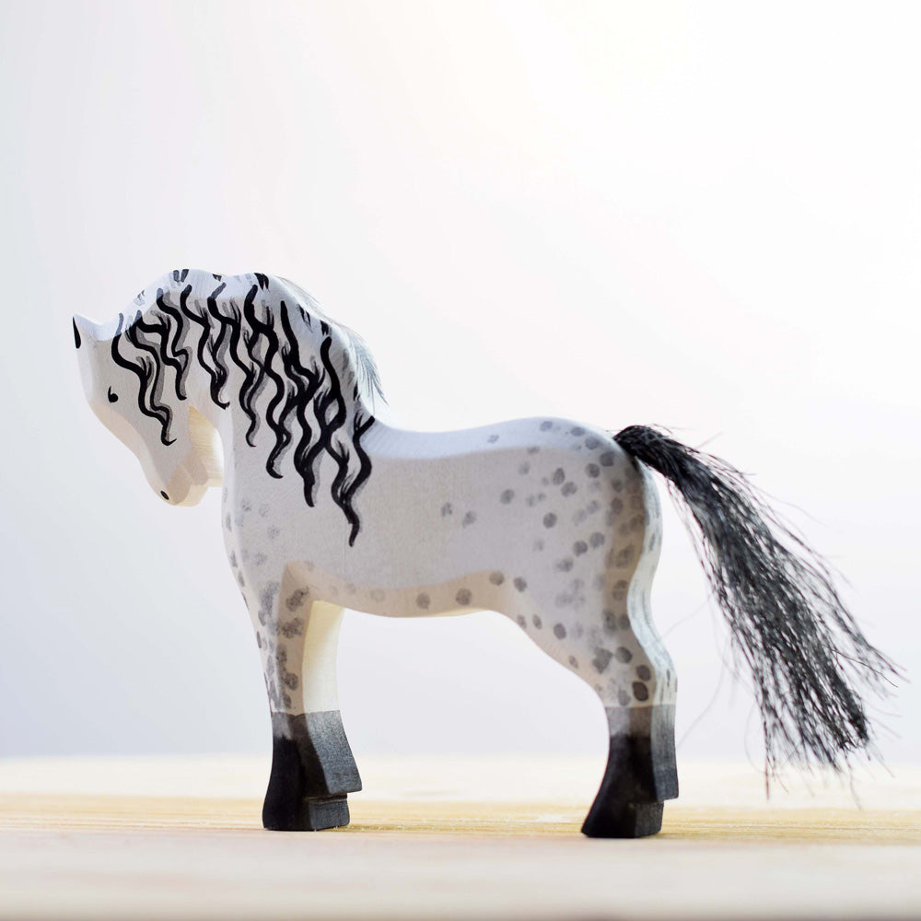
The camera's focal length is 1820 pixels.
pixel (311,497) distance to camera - 39.5 centimetres
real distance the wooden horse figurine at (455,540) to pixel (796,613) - 7.1 centimetres
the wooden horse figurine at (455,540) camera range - 37.9 centimetres
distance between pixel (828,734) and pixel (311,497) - 12.0 centimetres
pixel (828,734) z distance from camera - 35.9 centimetres
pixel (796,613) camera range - 36.2 centimetres
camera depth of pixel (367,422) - 39.5 centimetres
